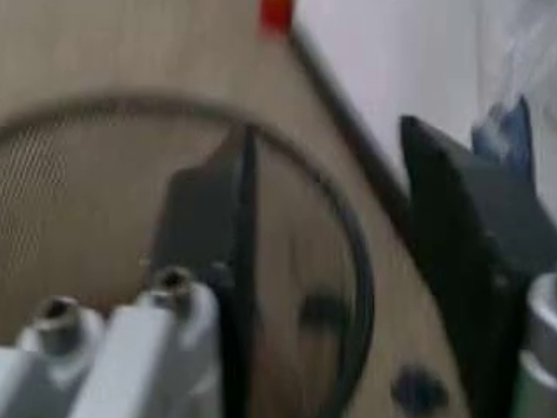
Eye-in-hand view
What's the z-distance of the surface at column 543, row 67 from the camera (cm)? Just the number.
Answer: 47.1
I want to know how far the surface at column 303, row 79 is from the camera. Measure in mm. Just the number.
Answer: 1044
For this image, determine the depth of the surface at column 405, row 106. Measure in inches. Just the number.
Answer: 28.1
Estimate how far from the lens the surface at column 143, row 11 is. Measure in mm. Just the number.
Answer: 1194
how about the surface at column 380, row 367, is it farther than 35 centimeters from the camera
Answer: yes
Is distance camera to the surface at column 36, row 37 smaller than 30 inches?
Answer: no
